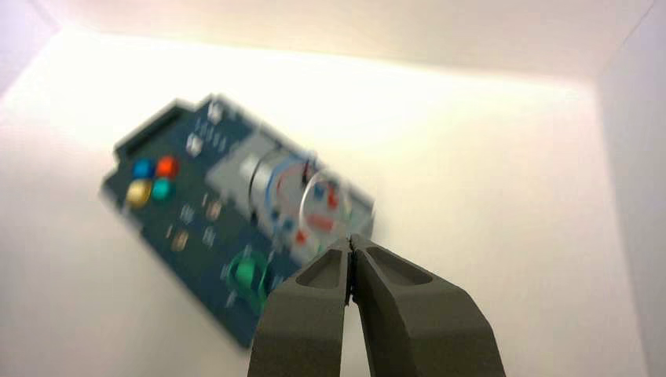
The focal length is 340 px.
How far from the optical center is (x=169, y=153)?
1.488 ft

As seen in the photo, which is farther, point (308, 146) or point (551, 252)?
point (308, 146)

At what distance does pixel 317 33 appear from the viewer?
0.615 metres

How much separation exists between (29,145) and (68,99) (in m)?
0.112

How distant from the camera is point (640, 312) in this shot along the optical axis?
392 millimetres

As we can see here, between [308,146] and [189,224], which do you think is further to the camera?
[308,146]

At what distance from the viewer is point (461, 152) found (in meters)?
0.514

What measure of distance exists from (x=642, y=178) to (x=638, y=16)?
9.17 inches

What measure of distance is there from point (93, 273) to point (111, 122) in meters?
0.281

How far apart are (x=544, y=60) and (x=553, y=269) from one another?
0.344m

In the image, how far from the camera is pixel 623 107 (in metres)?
0.472

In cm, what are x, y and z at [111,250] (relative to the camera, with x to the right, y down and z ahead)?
(-32.3, 9.4, 48.8)

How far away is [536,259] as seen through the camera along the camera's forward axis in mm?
432

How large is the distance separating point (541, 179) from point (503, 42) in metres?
0.233

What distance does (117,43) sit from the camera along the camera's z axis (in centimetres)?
71.0

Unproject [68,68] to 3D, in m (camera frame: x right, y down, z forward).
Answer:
(-0.544, -0.245, 0.685)

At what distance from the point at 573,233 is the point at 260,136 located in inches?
17.36

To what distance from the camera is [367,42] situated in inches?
23.81

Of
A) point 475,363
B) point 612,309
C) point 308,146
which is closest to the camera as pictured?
point 475,363

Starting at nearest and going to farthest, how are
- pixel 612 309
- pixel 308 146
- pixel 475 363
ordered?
pixel 475 363 → pixel 612 309 → pixel 308 146

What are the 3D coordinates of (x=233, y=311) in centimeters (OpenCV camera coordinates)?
(-10.3, 13.2, 35.2)

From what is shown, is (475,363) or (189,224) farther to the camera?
(189,224)

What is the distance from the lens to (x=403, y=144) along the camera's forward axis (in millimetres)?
530
